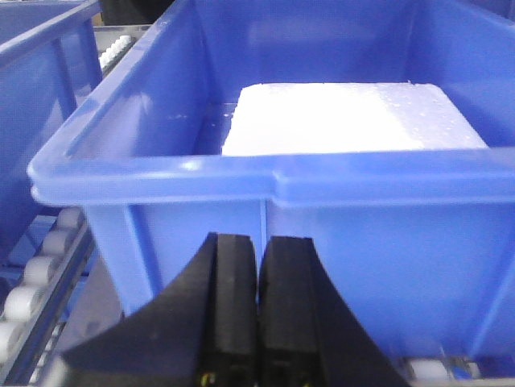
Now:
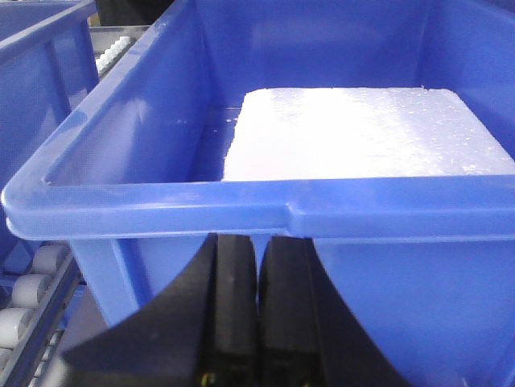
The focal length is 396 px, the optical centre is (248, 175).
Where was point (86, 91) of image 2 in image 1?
[90, 86]
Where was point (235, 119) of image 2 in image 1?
[232, 114]
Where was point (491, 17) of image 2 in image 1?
[472, 16]
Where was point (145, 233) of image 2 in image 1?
[152, 199]
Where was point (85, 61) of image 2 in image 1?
[89, 59]
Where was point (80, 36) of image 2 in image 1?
[85, 35]
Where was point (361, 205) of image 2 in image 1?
[335, 172]
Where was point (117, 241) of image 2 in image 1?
[128, 208]
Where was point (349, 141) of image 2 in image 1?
[338, 132]
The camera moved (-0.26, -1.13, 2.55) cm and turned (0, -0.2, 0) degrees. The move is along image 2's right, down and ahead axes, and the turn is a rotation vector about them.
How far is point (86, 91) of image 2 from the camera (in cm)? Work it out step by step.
In image 1: (90, 86)
Lens distortion: small
Without the rotation = (90, 86) rotated by (0, 0.2, 0) degrees = (92, 86)
Disparity in x = 92 - 86 = 6 px, too small to triangulate
Depth ~ 53.0 cm
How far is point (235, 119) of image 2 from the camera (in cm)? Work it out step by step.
In image 1: (232, 114)
Lens distortion: small
Without the rotation = (232, 114) rotated by (0, 0.2, 0) degrees = (233, 114)
Disparity in y = 114 - 119 = -5 px, too small to triangulate
Depth ~ 57.0 cm
